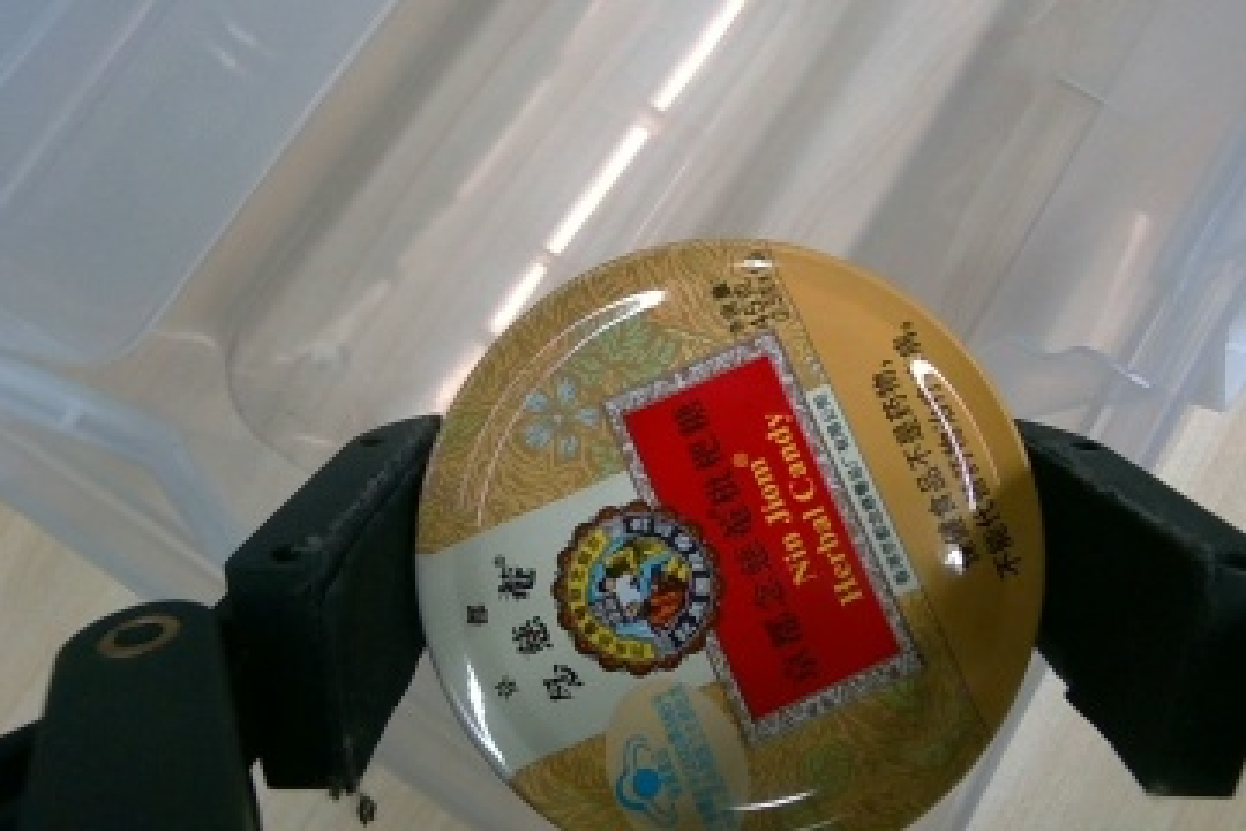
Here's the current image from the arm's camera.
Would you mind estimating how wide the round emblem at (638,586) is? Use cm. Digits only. 1.6
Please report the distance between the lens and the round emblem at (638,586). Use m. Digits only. 0.078
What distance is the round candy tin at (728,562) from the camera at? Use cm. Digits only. 7.8
